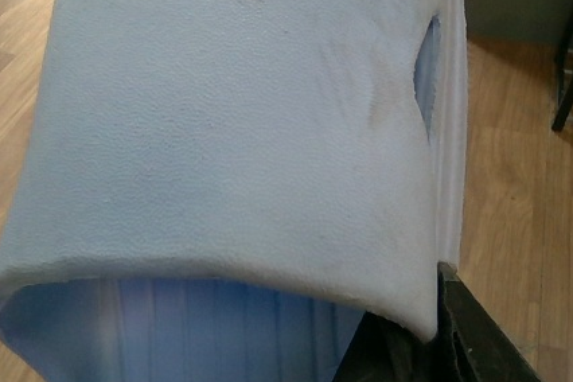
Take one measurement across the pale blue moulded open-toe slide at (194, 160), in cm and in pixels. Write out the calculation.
Physical span ~ 8.3 cm
Endpoints: (26, 160), (463, 160)
Span in pixels = 463 - 26 = 437 px
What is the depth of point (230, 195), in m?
0.068
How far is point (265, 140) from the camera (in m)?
0.072
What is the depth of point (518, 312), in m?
0.663
